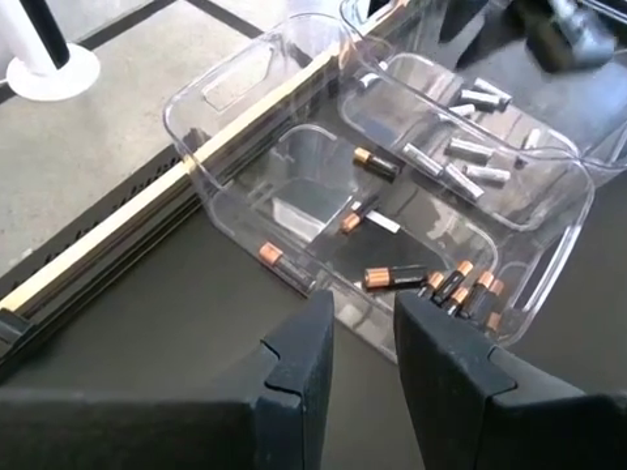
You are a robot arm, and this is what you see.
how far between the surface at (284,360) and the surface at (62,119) 167.4 centimeters
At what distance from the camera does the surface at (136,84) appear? 155.9 centimeters
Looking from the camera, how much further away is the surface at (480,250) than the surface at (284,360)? 29.2 centimeters
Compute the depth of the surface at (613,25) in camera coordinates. 54.4 centimeters
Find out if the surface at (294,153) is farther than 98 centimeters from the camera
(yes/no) No
